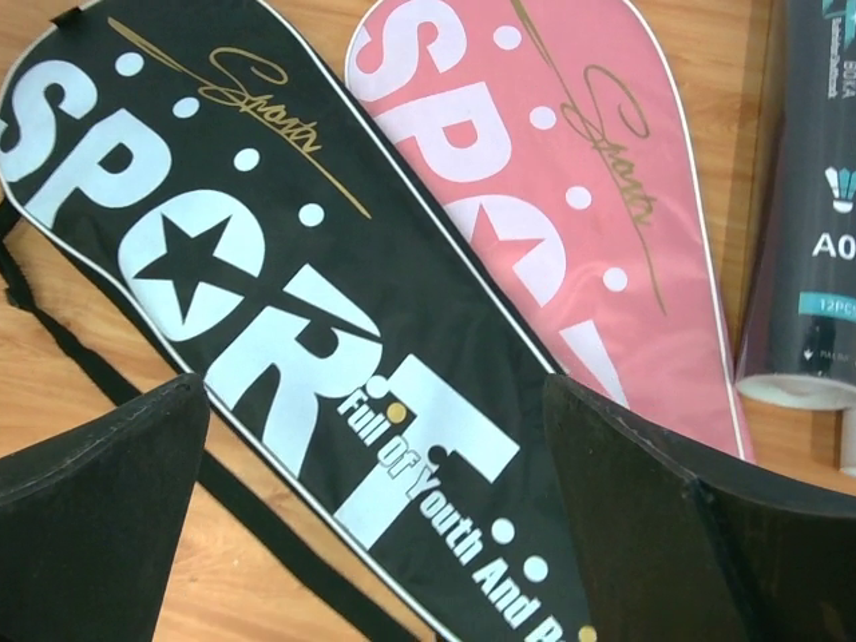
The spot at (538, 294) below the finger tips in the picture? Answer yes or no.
No.
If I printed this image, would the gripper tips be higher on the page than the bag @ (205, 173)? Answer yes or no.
No.
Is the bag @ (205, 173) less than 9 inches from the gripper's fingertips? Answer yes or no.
No.
